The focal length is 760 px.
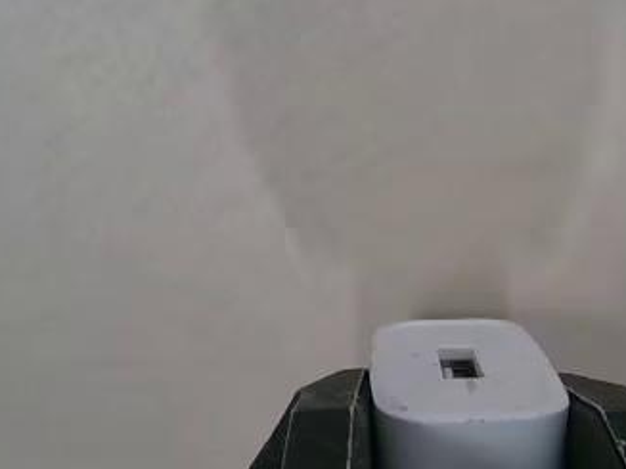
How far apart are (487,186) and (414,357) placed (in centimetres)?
3.1

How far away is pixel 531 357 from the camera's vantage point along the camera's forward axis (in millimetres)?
90

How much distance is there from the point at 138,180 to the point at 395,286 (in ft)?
0.137

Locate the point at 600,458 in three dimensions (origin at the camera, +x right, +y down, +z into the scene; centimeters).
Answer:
(2.9, 2.2, 7.2)

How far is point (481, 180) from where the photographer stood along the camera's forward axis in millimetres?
109

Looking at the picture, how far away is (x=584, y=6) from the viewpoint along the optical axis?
0.102 metres

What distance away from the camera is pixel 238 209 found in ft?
0.385

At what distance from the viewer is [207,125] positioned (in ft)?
0.378

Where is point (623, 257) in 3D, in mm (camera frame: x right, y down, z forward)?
(46, 3, 110)

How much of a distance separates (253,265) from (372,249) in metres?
0.019

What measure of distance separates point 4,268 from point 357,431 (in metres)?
0.073

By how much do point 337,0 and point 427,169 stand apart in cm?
2.6

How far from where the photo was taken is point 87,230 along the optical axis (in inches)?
4.80

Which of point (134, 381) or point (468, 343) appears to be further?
point (134, 381)

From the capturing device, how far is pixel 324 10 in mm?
108

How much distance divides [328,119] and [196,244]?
2.9 cm

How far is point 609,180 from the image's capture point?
10.7 cm

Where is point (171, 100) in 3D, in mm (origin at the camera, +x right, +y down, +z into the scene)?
(-20, -19, 115)

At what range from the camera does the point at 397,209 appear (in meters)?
0.112
